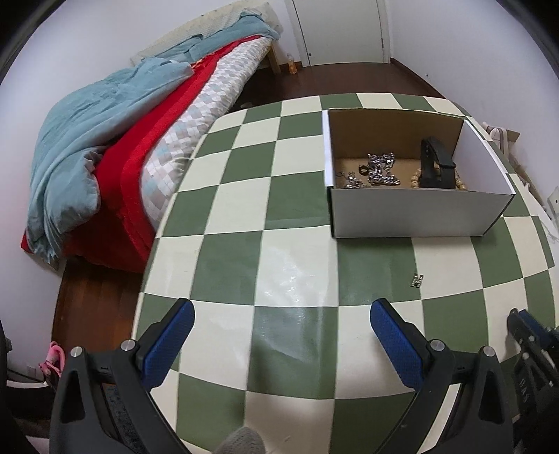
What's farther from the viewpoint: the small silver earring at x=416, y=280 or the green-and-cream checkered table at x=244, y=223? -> I'd go with the green-and-cream checkered table.
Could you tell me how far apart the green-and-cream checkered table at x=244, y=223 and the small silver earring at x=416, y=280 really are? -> Just about 18.9 cm.
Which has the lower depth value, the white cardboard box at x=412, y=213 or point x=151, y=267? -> Pretty sure it's the white cardboard box at x=412, y=213.
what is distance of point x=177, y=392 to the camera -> 15.6 cm.
